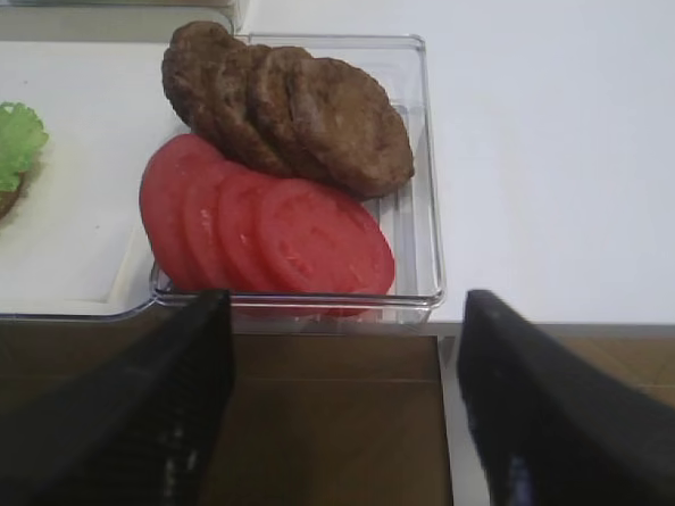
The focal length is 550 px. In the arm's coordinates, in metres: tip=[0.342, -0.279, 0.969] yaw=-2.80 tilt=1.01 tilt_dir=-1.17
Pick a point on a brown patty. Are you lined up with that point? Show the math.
Brown patty: at (347, 122)
Spot straight below the gripper: (372, 475)
Error right in the image ≈ -0.009 m
Error up in the image ≈ 0.176 m
Image right, in the arm's axes = (cos(yaw), sin(yaw)) = (cos(-2.80), sin(-2.80)) = (-0.942, -0.335)
Image up, in the arm's axes = (-sin(yaw), cos(yaw)) = (0.335, -0.942)
Move = error right * image right + error up * image up = -0.009 * (-0.942, -0.335) + 0.176 * (0.335, -0.942) = (0.067, -0.163) m
Goal = tip + move = (0.342, -0.279) + (0.067, -0.163) = (0.409, -0.442) m
Length of the move = sqrt(0.067^2 + (-0.163)^2) = 0.176 m
Lined up (within 0.02 m)? 0.176 >= 0.02, so no
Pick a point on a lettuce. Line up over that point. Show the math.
Lettuce: at (13, 131)
Spot straight below the gripper: (372, 475)
Error right in the image ≈ -0.217 m
Error up in the image ≈ 0.193 m
Image right, in the arm's axes = (cos(yaw), sin(yaw)) = (cos(-2.80), sin(-2.80)) = (-0.942, -0.335)
Image up, in the arm's axes = (-sin(yaw), cos(yaw)) = (0.335, -0.942)
Move = error right * image right + error up * image up = -0.217 * (-0.942, -0.335) + 0.193 * (0.335, -0.942) = (0.269, -0.109) m
Goal = tip + move = (0.342, -0.279) + (0.269, -0.109) = (0.611, -0.388) m
Length of the move = sqrt(0.269^2 + (-0.109)^2) = 0.290 m
Lined up to begin with (within 0.02 m)? 0.290 >= 0.02, so no
